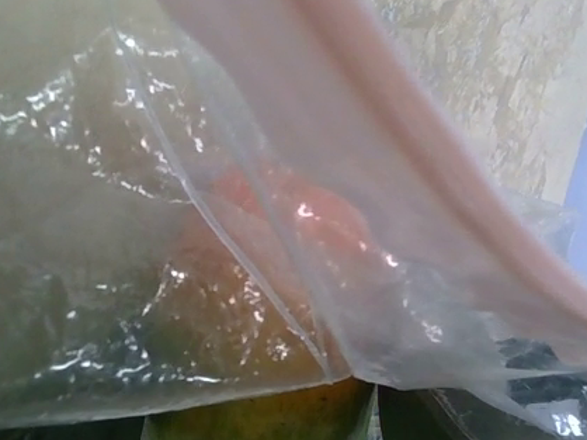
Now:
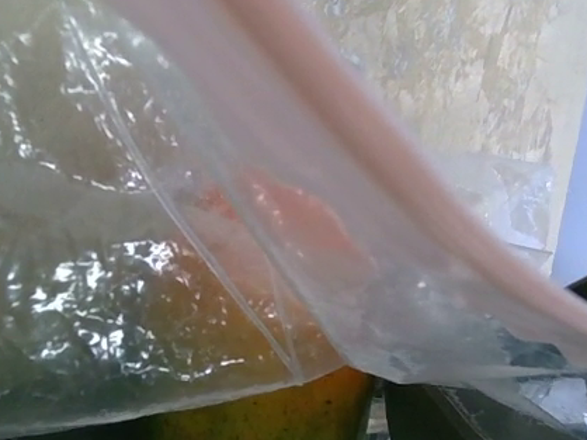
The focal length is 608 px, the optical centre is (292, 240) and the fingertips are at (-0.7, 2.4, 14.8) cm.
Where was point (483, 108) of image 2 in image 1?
[493, 143]
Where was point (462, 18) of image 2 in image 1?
[486, 54]
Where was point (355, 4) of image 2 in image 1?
[406, 16]
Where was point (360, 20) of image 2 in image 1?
[407, 31]
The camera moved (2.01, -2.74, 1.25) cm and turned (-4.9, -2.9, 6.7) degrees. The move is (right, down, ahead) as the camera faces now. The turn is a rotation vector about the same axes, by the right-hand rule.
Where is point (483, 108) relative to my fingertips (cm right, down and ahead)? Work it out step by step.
In image 1: (493, 143)
Lens distortion: small
Without the rotation = (493, 143) rotated by (4.9, 2.9, -6.7) degrees = (516, 61)
Disparity in y = 61 - 108 = -47 px
Pixels from centre = 61 - 240 = -179 px
Depth = (focal length * move down - pixels from centre * move ahead) / disparity = (608 * (-2.74) - (-179) * 1.25) / (-47) = (-1665.92 - (-223.75)) / (-47) = -1442.17 / (-47) = 30.7 cm
Right of the camera = (x - centre x) * depth / focal length = (483 - 292) * 30.7 / 608 = 9.6 cm
Down from the camera = (y - centre y) * depth / focal length = (108 - 240) * 30.7 / 608 = -6.7 cm
Offset = (right, down, depth) - fingertips = (9.6, -6.7, 30.7) - (-0.7, 2.4, 14.8) = (10.3, -9.1, 15.9) cm
Between the fingers? no
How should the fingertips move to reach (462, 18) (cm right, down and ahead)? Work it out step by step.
In image 1: (486, 54)
Lens distortion: small
Without the rotation = (486, 54) rotated by (4.9, 2.9, -6.7) degrees = (500, -33)
Disparity in y = -33 - 18 = -51 px
Pixels from centre = -33 - 240 = -273 px
Depth = (focal length * move down - pixels from centre * move ahead) / disparity = (608 * (-2.74) - (-273) * 1.25) / (-51) = (-1665.92 - (-341.25)) / (-51) = -1324.67 / (-51) = 26.0 cm
Right of the camera = (x - centre x) * depth / focal length = (462 - 292) * 26.0 / 608 = 7.3 cm
Down from the camera = (y - centre y) * depth / focal length = (18 - 240) * 26.0 / 608 = -9.5 cm
Offset = (right, down, depth) - fingertips = (7.3, -9.5, 26.0) - (-0.7, 2.4, 14.8) = (8.0, -11.9, 11.2) cm
Between the fingers? no
